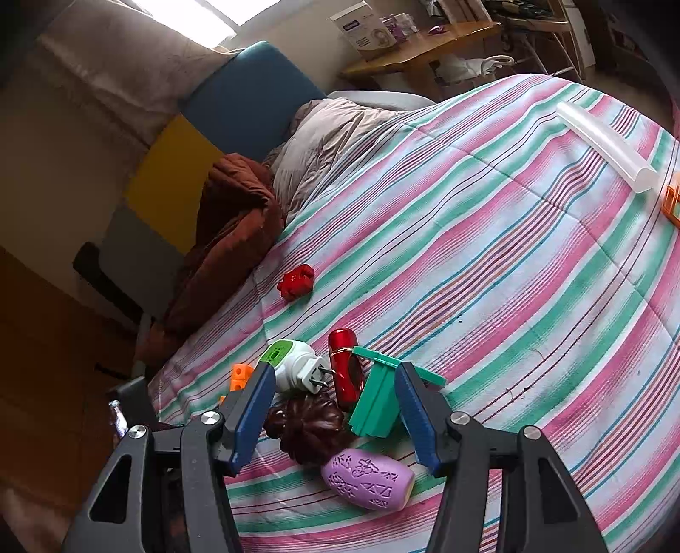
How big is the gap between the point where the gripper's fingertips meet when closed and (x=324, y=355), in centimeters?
11.9

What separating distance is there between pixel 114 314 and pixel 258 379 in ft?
5.631

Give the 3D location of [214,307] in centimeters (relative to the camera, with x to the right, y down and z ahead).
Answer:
(-20.3, 1.8, 41.1)

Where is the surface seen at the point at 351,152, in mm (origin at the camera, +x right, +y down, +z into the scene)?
(28, -237, 385)

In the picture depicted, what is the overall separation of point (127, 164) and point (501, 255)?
1.258 metres

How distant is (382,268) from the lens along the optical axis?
25.2 cm

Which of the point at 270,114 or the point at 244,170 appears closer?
the point at 244,170

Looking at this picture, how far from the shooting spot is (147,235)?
2.558 ft

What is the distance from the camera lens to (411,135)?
1.027 ft

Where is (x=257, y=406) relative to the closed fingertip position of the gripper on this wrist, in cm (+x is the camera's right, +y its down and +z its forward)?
(-3.0, 0.5, -3.9)

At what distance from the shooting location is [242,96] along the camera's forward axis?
0.607m

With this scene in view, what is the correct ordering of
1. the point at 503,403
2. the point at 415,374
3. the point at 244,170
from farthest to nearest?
the point at 244,170
the point at 503,403
the point at 415,374

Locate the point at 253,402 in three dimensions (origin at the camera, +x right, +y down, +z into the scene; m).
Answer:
(-0.030, 0.039, 0.088)

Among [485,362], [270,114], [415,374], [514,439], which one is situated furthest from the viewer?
[270,114]

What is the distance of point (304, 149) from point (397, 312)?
42.8 centimetres

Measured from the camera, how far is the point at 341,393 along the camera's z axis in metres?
0.193

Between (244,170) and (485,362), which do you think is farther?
(244,170)

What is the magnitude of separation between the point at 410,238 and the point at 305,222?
176 mm

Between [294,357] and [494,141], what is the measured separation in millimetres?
328

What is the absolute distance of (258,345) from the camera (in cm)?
31.3

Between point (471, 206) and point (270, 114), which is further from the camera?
point (270, 114)

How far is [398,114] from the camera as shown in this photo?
378 millimetres

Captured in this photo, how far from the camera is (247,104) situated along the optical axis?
62.4 centimetres

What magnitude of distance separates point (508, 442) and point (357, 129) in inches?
19.22

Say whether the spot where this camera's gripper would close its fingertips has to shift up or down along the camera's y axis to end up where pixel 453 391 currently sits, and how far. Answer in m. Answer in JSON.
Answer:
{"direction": "down", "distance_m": 0.031}

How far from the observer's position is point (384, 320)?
9.01 inches

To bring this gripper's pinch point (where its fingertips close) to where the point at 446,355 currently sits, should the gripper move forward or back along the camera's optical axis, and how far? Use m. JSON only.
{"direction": "forward", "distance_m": 0.051}
